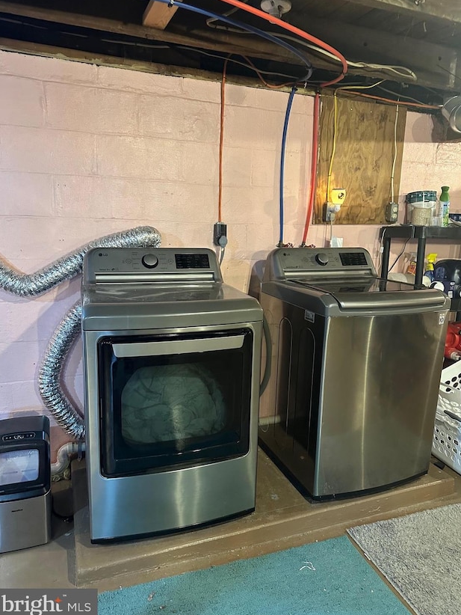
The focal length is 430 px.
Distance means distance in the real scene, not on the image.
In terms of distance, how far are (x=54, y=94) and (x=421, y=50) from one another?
176cm

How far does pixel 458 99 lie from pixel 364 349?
65.5 inches

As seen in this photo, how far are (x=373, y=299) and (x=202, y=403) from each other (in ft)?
2.48

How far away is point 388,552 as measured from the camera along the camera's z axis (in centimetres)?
165

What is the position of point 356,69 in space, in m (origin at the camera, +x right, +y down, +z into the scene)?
(0.60, -1.14, 2.06)

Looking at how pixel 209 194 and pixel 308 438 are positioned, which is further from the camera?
pixel 209 194

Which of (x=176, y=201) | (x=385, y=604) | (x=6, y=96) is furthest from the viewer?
(x=176, y=201)

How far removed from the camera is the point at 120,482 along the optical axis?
146cm

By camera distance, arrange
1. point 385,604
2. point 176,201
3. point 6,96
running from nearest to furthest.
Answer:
point 385,604
point 6,96
point 176,201

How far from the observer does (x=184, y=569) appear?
1539 mm

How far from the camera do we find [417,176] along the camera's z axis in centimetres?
258

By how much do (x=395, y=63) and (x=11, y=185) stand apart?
1.92 m

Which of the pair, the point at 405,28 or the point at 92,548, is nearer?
the point at 92,548

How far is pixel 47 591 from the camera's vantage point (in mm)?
1448

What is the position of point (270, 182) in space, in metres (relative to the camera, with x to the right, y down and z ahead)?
(0.21, -0.65, 2.24)

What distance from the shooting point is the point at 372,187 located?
2.46 m

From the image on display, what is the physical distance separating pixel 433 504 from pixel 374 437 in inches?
19.2

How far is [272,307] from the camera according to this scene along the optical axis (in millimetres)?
2042

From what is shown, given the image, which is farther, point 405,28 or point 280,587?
point 405,28

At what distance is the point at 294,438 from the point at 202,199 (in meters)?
1.21

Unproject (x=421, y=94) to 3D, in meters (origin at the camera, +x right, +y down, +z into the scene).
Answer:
(1.11, -1.23, 2.48)

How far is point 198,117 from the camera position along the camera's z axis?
6.70 feet

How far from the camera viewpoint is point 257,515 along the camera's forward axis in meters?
1.70
